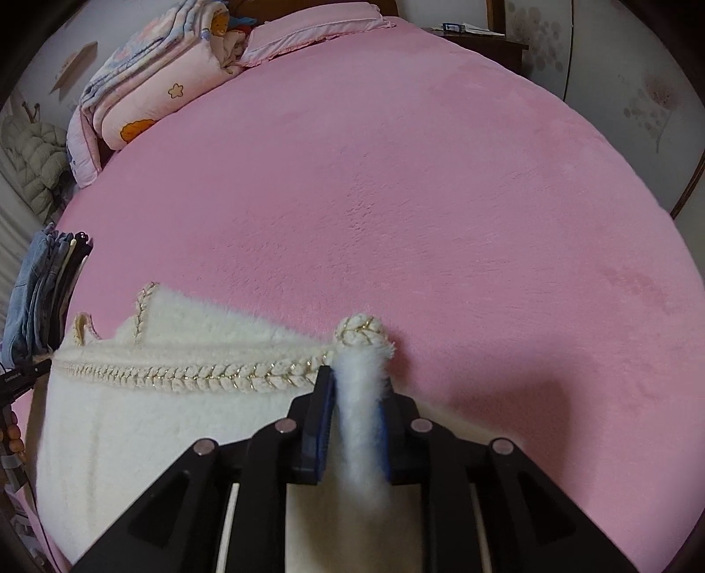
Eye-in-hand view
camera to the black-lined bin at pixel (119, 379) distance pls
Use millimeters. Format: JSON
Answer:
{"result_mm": null}
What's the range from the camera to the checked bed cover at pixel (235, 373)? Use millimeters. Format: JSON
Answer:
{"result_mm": null}
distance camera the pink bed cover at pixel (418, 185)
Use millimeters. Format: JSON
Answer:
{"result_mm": 176}
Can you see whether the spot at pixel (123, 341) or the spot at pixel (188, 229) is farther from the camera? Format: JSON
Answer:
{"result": "spot at pixel (188, 229)"}
